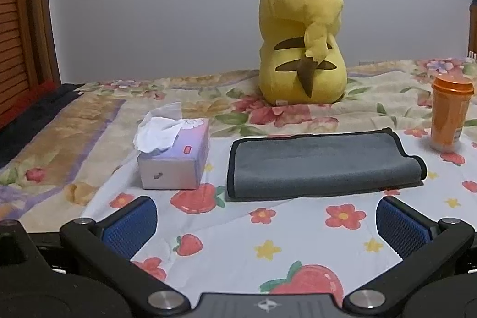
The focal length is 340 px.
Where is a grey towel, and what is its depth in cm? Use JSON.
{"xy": [323, 166], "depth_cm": 53.1}
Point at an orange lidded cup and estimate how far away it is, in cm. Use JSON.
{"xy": [449, 113], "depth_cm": 55.0}
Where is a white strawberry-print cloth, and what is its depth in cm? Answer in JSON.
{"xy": [312, 253], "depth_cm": 37.0}
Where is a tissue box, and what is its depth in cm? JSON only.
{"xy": [174, 156], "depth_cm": 48.4}
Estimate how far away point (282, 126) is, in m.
0.77
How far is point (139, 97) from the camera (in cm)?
95.0
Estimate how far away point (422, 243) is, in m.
0.10
